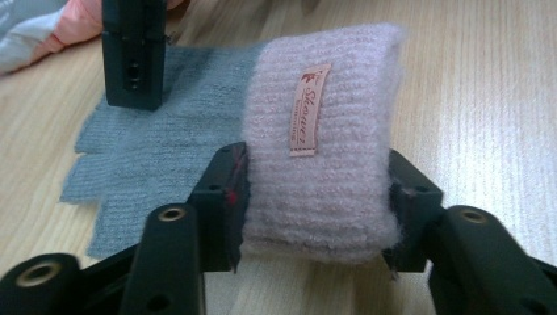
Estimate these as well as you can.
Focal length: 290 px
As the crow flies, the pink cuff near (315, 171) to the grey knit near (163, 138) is 9 cm.
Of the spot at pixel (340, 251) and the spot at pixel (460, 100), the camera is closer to the spot at pixel (340, 251).
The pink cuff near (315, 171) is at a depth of 8 cm.
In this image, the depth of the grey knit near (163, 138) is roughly 14 cm.
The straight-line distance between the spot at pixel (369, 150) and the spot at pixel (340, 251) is 3 cm.
